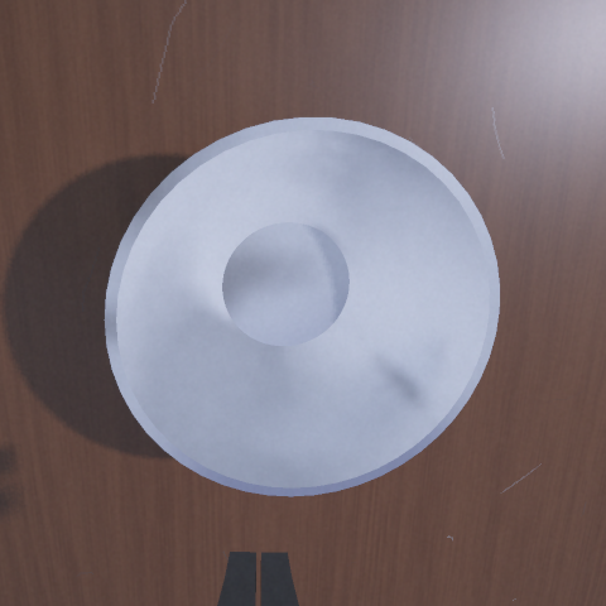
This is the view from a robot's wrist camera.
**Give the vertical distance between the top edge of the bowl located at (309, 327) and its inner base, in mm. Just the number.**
38

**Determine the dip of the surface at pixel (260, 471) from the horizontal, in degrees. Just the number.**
65

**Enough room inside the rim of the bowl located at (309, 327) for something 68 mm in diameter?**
Yes.

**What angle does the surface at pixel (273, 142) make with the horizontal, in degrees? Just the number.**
64

